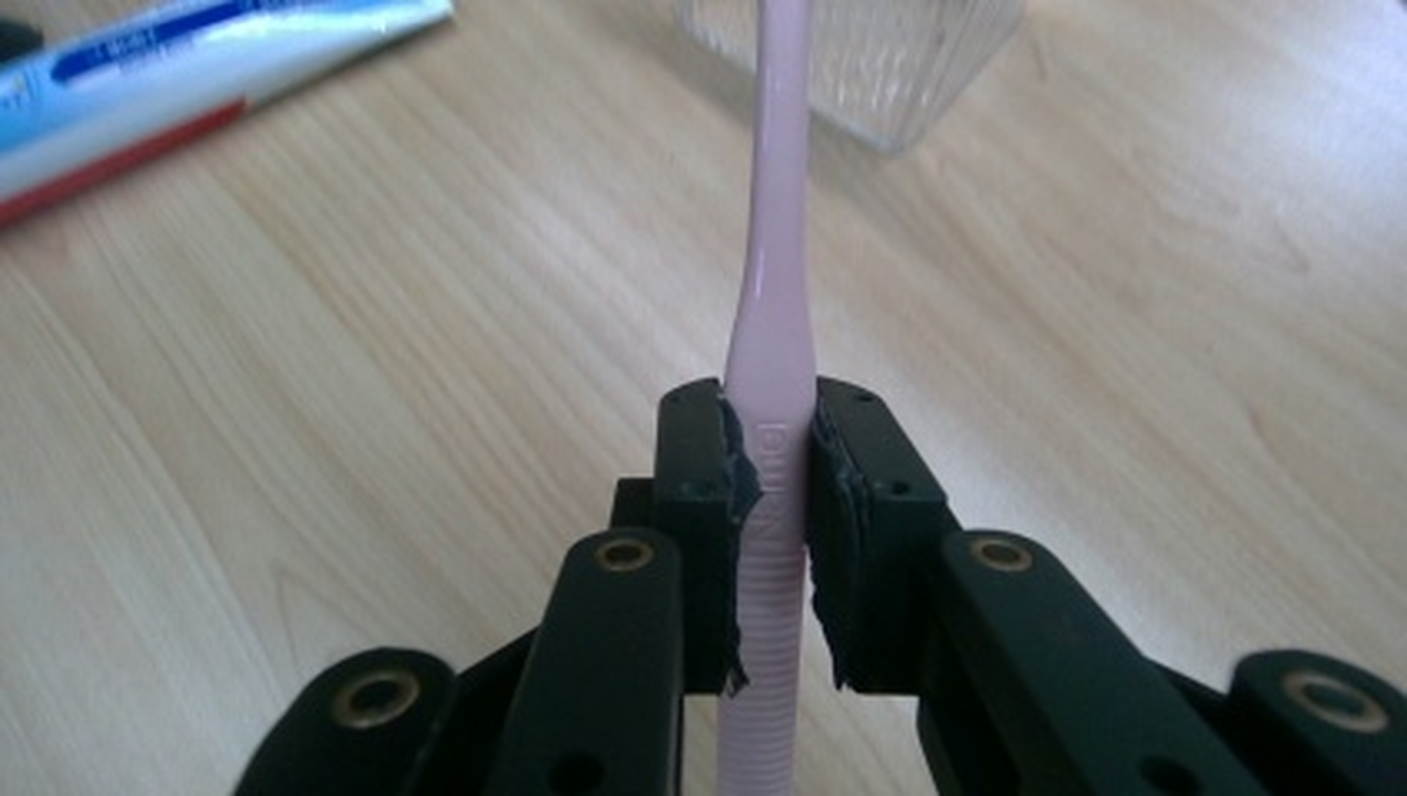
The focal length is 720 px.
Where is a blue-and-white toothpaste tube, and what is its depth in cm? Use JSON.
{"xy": [124, 91], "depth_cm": 23.1}
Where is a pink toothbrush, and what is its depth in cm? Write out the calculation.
Location: (768, 376)
Opposite edges: (728, 397), (814, 398)
Apparent size = sqrt((814 - 728)**2 + (398 - 397)**2) = 86 px
Physical size ~ 1.1 cm
Distance = focal length * physical size / apparent size = 720 * 1.1 / 86 = 9.2 cm
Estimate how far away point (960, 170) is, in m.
0.23
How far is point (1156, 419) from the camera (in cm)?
20.4
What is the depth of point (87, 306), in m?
0.23
